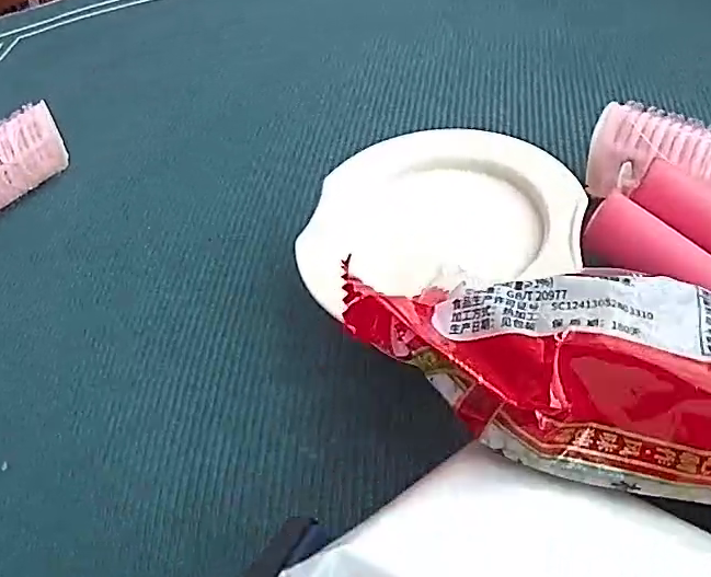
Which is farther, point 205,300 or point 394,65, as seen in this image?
point 394,65

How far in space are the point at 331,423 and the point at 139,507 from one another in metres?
0.05

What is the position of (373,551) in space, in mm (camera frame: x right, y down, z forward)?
(1, 37, 90)

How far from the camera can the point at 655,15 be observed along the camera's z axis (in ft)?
0.79

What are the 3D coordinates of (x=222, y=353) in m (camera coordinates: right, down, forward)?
(-0.034, 0.015, 0.166)

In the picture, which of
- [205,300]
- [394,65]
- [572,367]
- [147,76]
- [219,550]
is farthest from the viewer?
[147,76]

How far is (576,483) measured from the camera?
0.10 m

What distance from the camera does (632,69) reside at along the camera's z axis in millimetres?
216

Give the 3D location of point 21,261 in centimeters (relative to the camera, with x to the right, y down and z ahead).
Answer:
(-11.4, -1.1, 20.7)

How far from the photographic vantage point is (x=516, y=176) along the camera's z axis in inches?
6.13

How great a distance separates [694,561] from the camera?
91mm

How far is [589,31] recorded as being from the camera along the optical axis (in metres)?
0.24

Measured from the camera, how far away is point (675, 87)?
0.678 ft

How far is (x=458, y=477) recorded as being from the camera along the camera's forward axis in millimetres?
105

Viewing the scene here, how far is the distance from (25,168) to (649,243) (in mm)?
206

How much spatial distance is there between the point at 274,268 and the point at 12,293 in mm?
92

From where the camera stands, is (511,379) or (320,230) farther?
(320,230)

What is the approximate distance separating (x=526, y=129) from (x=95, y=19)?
0.26 m

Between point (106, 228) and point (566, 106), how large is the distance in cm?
15.3

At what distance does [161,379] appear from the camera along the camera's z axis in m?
0.16

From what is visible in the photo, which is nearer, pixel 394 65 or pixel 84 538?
pixel 84 538

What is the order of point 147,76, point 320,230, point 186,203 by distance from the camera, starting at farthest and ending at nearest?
1. point 147,76
2. point 186,203
3. point 320,230
